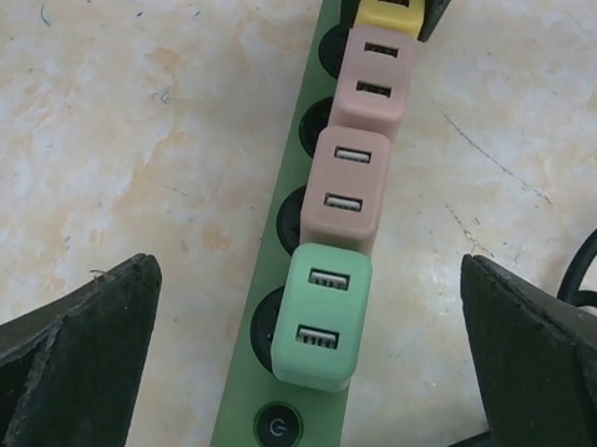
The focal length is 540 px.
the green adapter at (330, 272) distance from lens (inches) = 6.6
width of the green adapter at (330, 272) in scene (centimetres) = 2.5
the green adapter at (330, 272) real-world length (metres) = 0.042
